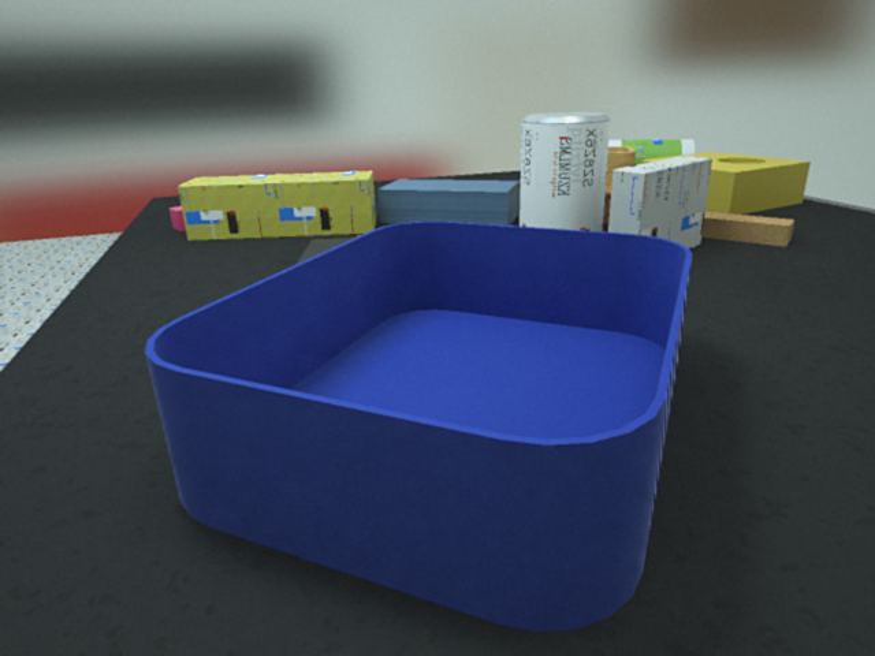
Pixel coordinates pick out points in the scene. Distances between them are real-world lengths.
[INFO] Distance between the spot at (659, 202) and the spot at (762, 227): 123 mm
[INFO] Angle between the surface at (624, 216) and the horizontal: 90 deg
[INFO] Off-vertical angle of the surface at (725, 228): 0 deg
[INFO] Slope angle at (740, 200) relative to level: 90 deg
